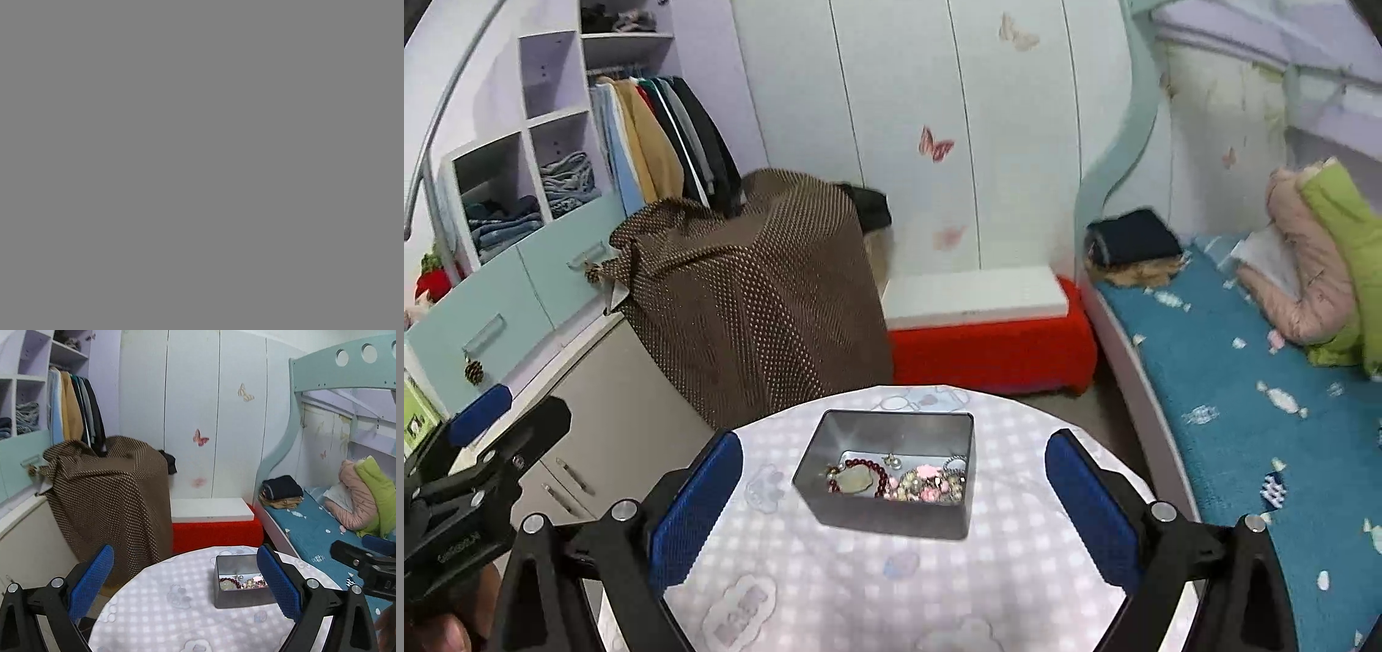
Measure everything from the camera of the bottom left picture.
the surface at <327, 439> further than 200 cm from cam No.
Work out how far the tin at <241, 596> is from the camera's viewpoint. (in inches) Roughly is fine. 11 in.
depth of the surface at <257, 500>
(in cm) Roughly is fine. 147 cm.
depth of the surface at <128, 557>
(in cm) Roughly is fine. 70 cm.
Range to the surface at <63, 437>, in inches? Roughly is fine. 28 in.
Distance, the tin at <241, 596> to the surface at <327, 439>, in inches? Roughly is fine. 69 in.
